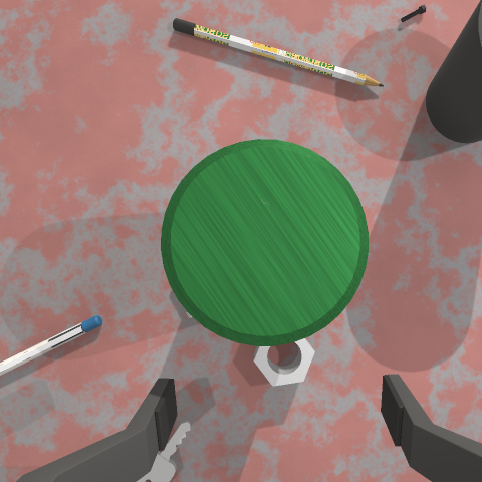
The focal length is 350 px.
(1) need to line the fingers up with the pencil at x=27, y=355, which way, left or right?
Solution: Left.
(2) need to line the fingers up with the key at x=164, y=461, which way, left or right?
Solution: Left.
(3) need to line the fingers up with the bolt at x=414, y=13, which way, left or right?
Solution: Right.
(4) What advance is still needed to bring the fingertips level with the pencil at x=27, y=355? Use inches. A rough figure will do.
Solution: 3 in.
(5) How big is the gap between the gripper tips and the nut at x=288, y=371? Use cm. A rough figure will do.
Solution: 8 cm.
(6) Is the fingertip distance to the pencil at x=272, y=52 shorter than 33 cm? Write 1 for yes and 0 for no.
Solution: 1
